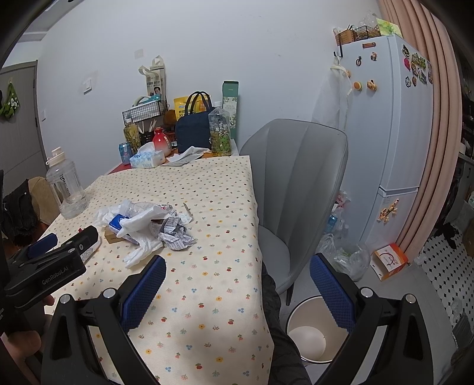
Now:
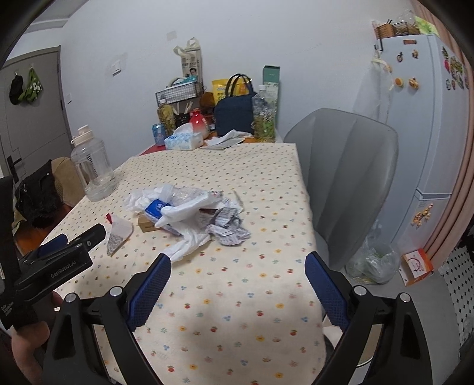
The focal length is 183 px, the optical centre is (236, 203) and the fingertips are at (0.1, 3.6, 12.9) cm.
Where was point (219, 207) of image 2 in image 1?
[165, 217]
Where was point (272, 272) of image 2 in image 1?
[213, 271]
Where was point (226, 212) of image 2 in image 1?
[171, 221]
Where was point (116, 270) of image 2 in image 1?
[88, 276]
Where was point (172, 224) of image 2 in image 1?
[131, 234]
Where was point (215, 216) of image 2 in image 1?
[163, 225]
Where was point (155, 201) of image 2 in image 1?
[117, 215]
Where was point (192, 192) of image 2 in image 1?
[144, 206]
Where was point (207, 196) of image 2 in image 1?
[153, 208]
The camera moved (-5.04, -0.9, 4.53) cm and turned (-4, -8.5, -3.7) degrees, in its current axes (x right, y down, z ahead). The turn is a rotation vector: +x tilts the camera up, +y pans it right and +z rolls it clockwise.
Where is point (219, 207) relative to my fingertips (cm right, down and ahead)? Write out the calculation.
Same point in image 1: (165, 217)
Lens distortion: too large to triangulate
Depth by eye ≈ 25.9 cm
Right of the camera = (x − centre x) × depth ÷ focal length = (219 − 236) × 25.9 ÷ 183 = -2.4 cm
Down from the camera = (y − centre y) × depth ÷ focal length = (207 − 203) × 25.9 ÷ 183 = 0.6 cm
From the fingertips = (right, down, depth) − fingertips = (-2.4, 0.6, 25.9) − (0.1, 3.6, 12.9) = (-2.5, -3.0, 13.0) cm
If I closed now, would that point be between the fingertips? no
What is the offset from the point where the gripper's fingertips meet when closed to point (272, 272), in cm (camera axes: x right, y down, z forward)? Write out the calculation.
Same point in image 1: (213, 271)
Lens distortion: too large to triangulate
Depth by eye ≈ 23.1 cm
Right of the camera ≈ 4.9 cm
Down from the camera ≈ 9.4 cm
From the fingertips = (right, down, depth) − fingertips = (4.9, 9.4, 23.1) − (0.1, 3.6, 12.9) = (4.8, 5.8, 10.2) cm
If I closed now, would that point be between the fingertips? no
